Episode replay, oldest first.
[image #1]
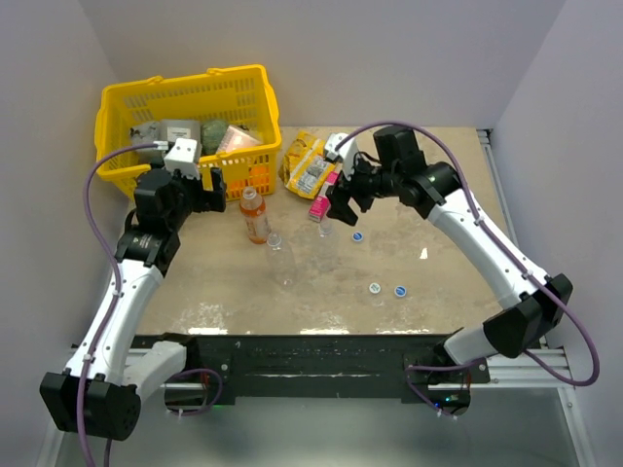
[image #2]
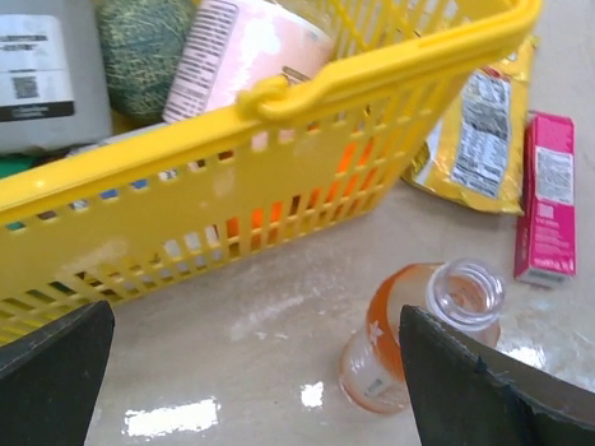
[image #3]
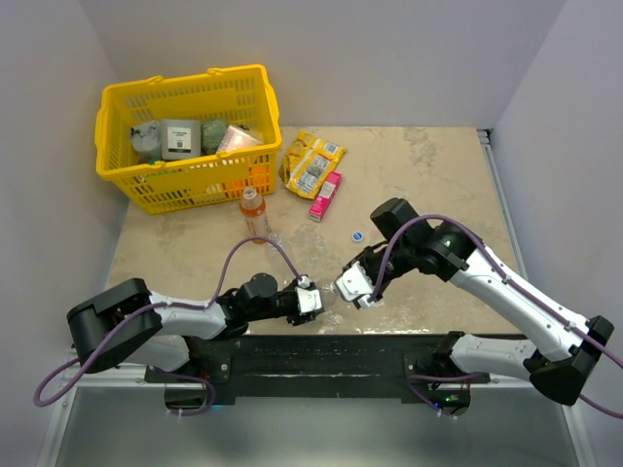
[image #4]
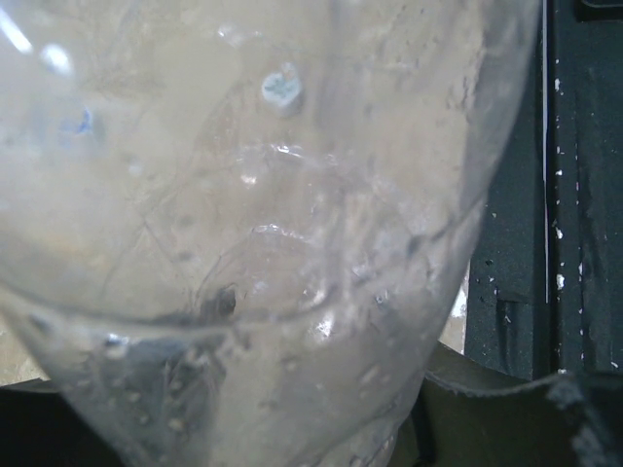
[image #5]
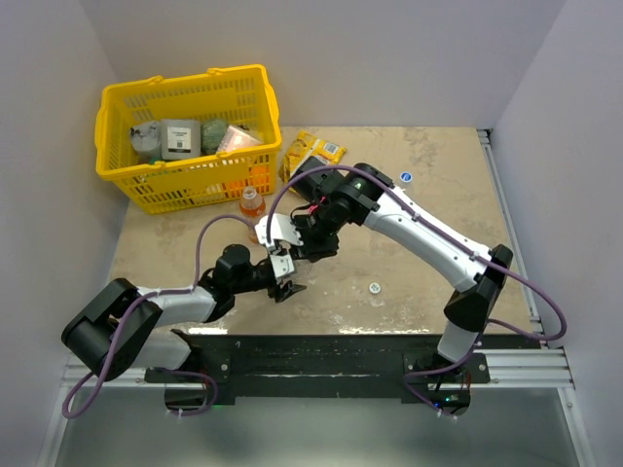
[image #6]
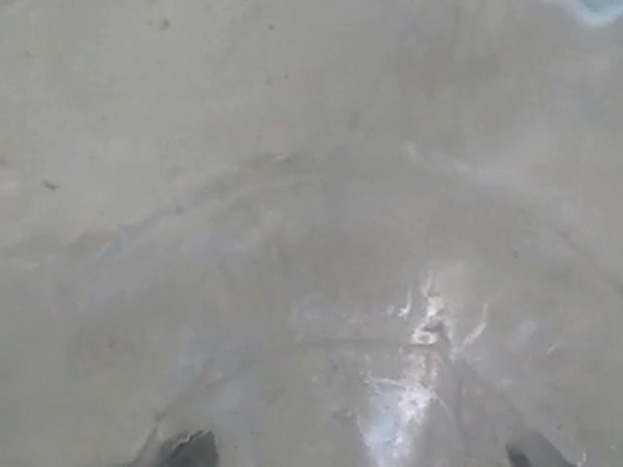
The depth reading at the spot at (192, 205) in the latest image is 10.3 in.
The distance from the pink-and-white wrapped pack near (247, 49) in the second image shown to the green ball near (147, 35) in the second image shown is 4.0 in.
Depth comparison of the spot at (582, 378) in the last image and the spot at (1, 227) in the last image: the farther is the spot at (1, 227) in the last image.
